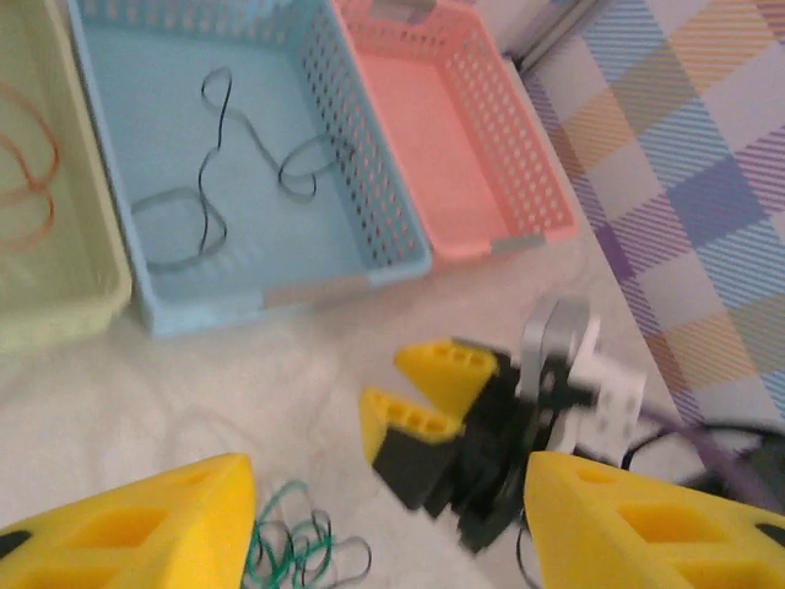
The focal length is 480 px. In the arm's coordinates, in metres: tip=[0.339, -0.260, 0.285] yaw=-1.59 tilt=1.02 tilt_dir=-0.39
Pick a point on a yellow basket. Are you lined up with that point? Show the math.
Yellow basket: at (64, 287)
Where the gripper would land if it went straight down: (167, 518)
Offset right in the image ≈ -0.091 m
Offset up in the image ≈ 0.136 m
Image right, in the arm's axes = (cos(yaw), sin(yaw)) = (cos(-1.59), sin(-1.59)) = (-0.019, -1.000)
Image up, in the arm's axes = (-sin(yaw), cos(yaw)) = (1.000, -0.019)
Move = offset right × image right + offset up × image up = -0.091 × (-0.019, -1.000) + 0.136 × (1.000, -0.019) = (0.138, 0.088) m
New position = tip + move = (0.339, -0.260) + (0.138, 0.088) = (0.477, -0.172) m
Length of the move = √(0.138² + 0.088²) = 0.164 m
Lined up (within 0.02 m)? 0.164 ≥ 0.02, so no
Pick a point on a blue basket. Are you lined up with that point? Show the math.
Blue basket: at (149, 52)
Where the gripper would land if it went straight down: (167, 518)
Offset right in the image ≈ -0.086 m
Offset up in the image ≈ 0.361 m
Image right, in the arm's axes = (cos(yaw), sin(yaw)) = (cos(-1.59), sin(-1.59)) = (-0.019, -1.000)
Image up, in the arm's axes = (-sin(yaw), cos(yaw)) = (1.000, -0.019)
Move = offset right × image right + offset up × image up = -0.086 × (-0.019, -1.000) + 0.361 × (1.000, -0.019) = (0.363, 0.079) m
New position = tip + move = (0.339, -0.260) + (0.363, 0.079) = (0.702, -0.181) m
Length of the move = √(0.363² + 0.079²) = 0.371 m
Lined up (within 0.02 m)? 0.371 ≥ 0.02, so no
